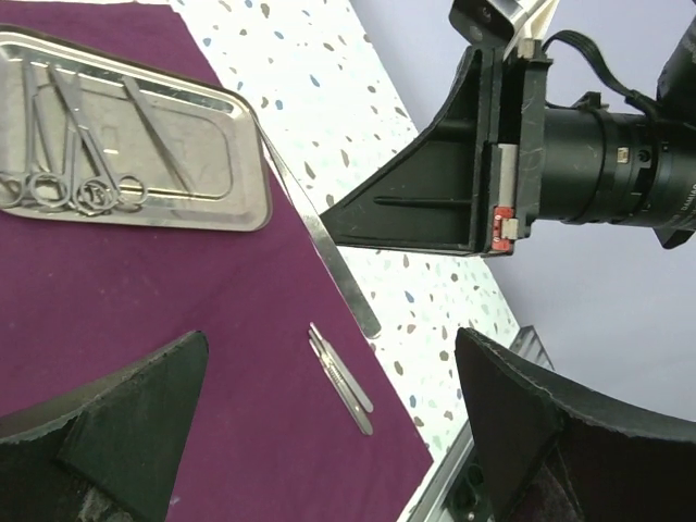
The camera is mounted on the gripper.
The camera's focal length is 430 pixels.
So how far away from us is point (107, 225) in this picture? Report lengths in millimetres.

About 348 millimetres

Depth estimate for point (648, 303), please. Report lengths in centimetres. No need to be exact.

About 67 centimetres

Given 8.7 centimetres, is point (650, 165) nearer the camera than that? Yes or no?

No

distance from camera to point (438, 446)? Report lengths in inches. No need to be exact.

About 21 inches

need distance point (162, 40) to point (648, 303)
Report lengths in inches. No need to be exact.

About 30 inches

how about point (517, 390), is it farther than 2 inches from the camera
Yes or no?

Yes

